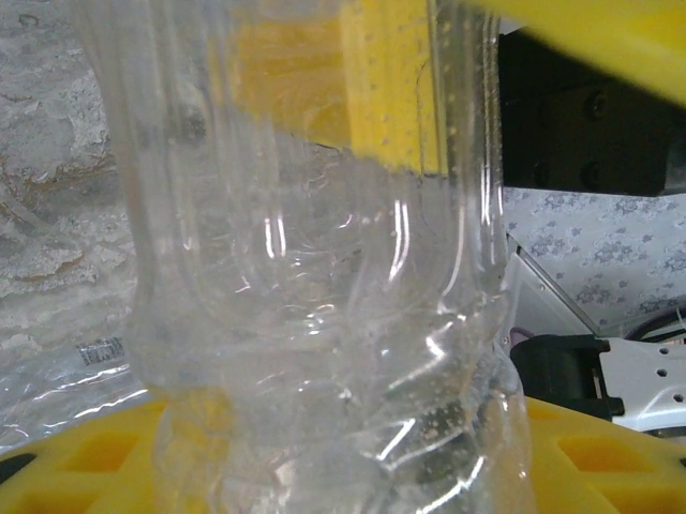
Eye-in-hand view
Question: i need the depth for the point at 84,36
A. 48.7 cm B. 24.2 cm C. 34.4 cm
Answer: C

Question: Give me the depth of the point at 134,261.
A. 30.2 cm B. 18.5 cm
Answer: A

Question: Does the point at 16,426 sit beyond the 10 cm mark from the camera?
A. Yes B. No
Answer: A

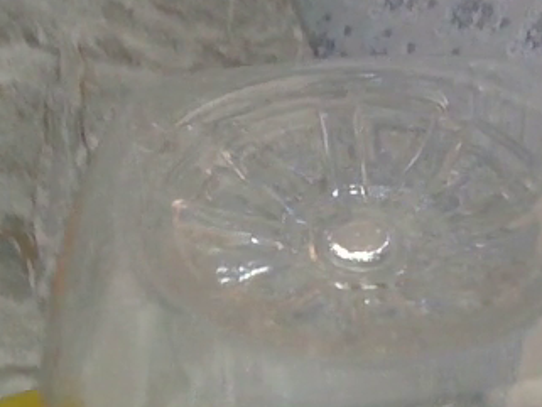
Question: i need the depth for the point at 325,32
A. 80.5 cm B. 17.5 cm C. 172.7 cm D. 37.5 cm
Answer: A

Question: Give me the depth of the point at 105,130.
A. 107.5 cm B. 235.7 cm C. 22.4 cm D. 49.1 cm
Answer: D

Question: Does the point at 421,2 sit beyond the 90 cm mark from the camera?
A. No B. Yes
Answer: A

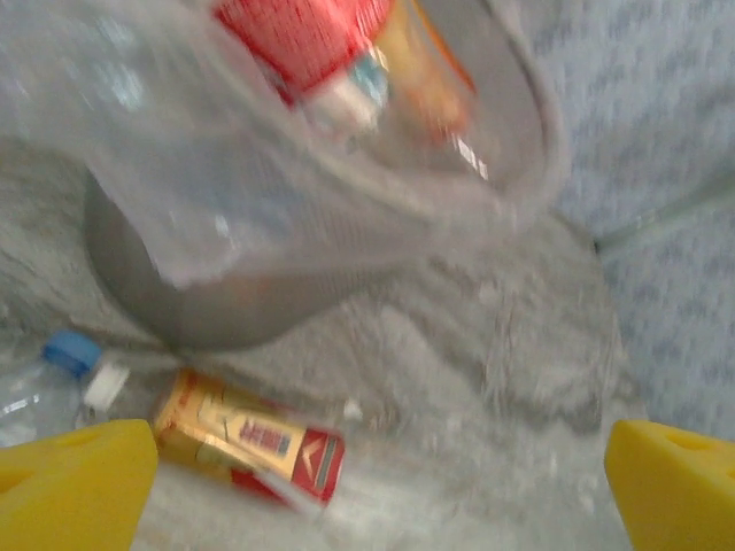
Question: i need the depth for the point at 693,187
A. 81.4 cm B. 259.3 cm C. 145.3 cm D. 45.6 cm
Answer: A

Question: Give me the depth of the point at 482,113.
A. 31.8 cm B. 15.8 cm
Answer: A

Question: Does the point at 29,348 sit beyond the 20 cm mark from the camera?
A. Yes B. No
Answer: A

